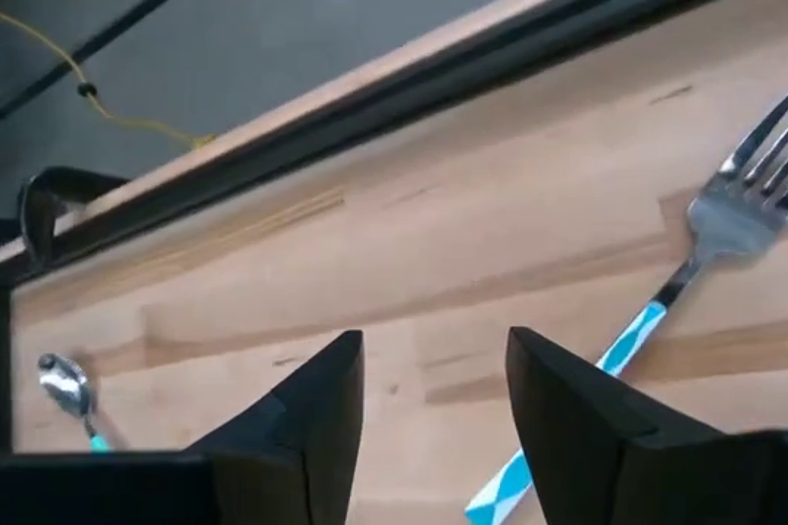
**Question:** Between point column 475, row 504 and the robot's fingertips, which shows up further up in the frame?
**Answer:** the robot's fingertips

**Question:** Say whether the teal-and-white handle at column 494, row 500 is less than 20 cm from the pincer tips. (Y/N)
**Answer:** Y

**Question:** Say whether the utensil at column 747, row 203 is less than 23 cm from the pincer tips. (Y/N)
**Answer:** Y

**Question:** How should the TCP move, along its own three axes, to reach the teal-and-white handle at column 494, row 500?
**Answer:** right: 3.5 cm, down: 10.8 cm, forward: 5.8 cm

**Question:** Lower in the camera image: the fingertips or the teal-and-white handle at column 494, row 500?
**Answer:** the teal-and-white handle at column 494, row 500

